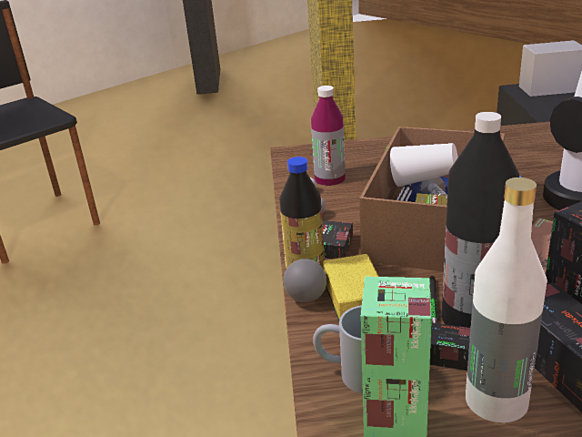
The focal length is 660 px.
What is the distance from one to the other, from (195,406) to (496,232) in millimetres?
1197

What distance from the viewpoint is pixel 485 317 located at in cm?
72.3

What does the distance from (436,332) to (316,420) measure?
7.85 inches

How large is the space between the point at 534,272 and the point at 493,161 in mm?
168

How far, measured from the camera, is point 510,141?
1471mm

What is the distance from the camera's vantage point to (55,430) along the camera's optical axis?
175.8 centimetres

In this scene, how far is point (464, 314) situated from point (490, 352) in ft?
0.553

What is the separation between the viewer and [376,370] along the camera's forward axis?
70.1 centimetres

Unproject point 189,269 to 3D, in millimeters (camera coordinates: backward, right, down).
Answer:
(-2374, -365, 185)

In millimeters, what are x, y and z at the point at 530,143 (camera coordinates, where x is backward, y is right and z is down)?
(-1455, 533, -167)

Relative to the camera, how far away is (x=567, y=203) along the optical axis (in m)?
1.175

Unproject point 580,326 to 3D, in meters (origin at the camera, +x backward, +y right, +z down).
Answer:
(-0.810, 0.359, 0.134)

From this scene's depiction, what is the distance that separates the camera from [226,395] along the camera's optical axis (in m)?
1.819

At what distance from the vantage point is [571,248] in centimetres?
86.8

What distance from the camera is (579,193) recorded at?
1175 mm

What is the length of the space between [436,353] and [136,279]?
166.0cm

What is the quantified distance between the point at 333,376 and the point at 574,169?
0.615 m

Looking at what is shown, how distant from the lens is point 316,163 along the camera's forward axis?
133.8 centimetres
